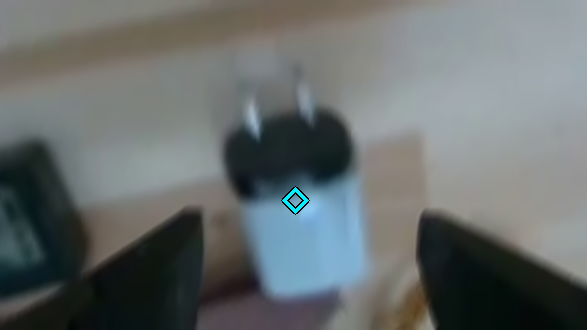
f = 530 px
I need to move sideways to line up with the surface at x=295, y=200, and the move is 0.4 centimetres left.
